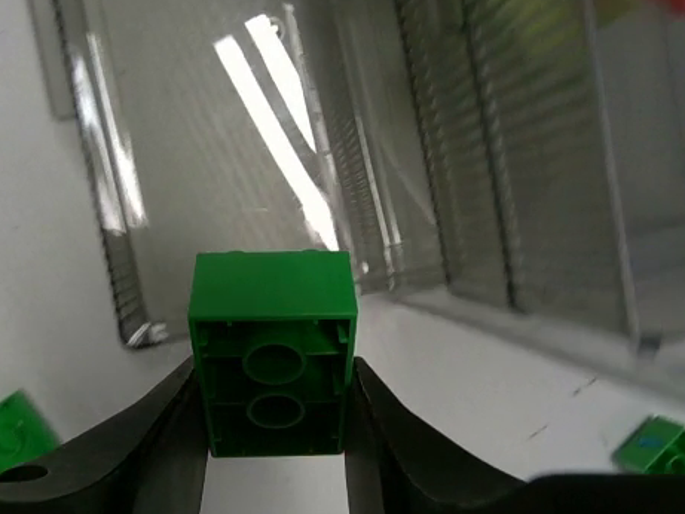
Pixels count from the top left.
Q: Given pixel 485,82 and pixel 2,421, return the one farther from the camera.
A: Pixel 2,421
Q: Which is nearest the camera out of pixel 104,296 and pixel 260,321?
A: Pixel 260,321
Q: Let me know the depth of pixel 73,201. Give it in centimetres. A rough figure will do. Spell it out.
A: Twenty-five centimetres
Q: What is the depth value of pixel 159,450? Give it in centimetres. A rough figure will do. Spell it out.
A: Nine centimetres
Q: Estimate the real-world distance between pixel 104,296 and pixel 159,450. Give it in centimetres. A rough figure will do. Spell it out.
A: Eighteen centimetres
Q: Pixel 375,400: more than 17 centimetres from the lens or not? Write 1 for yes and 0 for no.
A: 0
